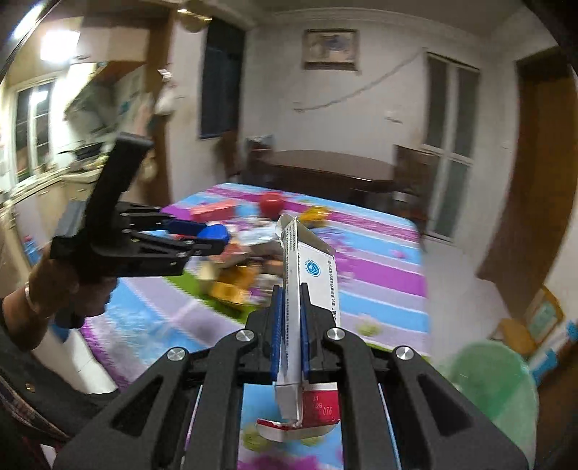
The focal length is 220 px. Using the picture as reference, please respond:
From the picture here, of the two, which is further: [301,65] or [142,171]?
[301,65]

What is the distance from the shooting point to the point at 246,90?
2.150 meters

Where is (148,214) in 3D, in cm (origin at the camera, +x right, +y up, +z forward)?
(-16.3, 2.8, 21.3)

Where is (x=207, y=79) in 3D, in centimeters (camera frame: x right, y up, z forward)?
(-79.3, 150.8, 157.4)

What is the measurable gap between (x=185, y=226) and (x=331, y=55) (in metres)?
2.468

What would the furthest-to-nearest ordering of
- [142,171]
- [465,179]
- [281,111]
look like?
[281,111] → [465,179] → [142,171]

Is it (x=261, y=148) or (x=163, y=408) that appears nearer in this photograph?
(x=163, y=408)

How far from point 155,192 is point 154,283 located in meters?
1.541

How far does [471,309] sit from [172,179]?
250.3 centimetres

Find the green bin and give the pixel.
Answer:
[495, 394]

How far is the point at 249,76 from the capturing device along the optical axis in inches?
81.22

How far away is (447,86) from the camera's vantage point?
1425mm

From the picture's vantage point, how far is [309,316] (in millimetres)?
98

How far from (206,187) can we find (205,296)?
5.963 feet

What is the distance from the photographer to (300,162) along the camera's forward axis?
1.451 meters

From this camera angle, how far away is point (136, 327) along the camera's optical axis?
262 mm

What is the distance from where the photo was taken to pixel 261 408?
19.3 cm

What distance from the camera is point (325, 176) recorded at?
4.047 feet
